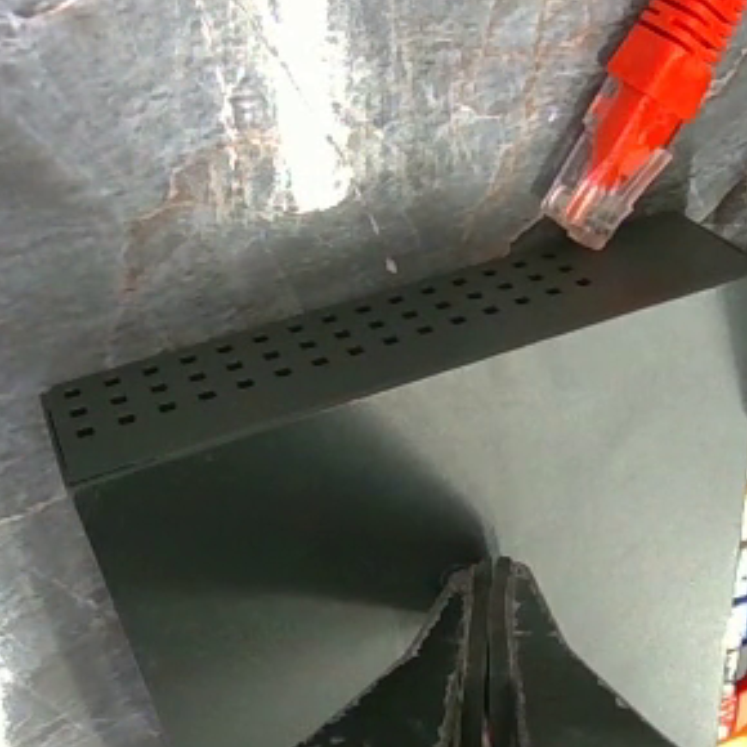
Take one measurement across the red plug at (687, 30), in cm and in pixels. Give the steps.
True size ≈ 1.2 cm
Edge pixels: (648, 11), (721, 48)
Size in pixels = √((721 - 648)² + (48 - 11)²) = 82 px
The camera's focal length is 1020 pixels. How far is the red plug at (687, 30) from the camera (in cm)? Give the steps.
Depth = focal length · true size / size in pixels = 1020 · 1.2 / 82 = 14.9 cm
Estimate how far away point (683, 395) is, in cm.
15.2
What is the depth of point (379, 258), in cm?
14.5
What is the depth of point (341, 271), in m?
0.14
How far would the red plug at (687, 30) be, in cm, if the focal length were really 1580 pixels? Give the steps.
Depth = focal length · true size / size in pixels = 1580 · 1.2 / 82 = 23.1 cm
